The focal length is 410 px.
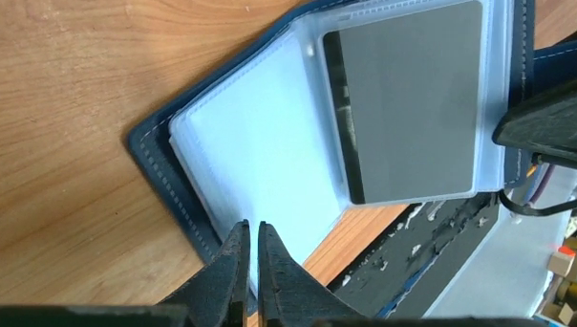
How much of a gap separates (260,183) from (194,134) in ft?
0.117

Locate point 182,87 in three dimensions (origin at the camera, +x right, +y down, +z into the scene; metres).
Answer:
(-0.034, -0.024, 0.131)

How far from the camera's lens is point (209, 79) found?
136 mm

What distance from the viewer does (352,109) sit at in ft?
0.548

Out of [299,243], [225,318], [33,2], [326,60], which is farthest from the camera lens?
[299,243]

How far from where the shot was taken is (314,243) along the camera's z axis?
18.9 cm

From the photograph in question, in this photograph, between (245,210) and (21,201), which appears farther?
(245,210)

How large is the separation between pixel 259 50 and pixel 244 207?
2.24 inches

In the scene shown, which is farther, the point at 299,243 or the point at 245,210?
the point at 299,243

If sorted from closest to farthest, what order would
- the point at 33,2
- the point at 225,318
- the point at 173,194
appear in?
the point at 225,318 < the point at 33,2 < the point at 173,194

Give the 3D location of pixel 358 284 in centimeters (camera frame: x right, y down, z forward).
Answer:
(4.3, 7.5, 25.7)

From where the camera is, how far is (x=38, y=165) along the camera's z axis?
10.5 centimetres

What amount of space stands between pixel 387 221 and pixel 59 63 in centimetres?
20.7

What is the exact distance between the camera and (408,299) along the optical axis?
315 mm

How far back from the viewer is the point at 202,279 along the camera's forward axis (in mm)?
91

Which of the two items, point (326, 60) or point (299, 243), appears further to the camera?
point (299, 243)

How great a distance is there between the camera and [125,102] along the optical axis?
0.118 meters

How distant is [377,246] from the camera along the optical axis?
0.860 ft

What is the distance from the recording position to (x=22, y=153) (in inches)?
3.98

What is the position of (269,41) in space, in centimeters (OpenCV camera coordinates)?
(-0.7, -4.3, 14.8)

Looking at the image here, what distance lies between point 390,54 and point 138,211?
0.104 metres

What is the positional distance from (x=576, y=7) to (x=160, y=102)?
0.455 metres

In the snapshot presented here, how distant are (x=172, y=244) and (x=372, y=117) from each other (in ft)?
0.300
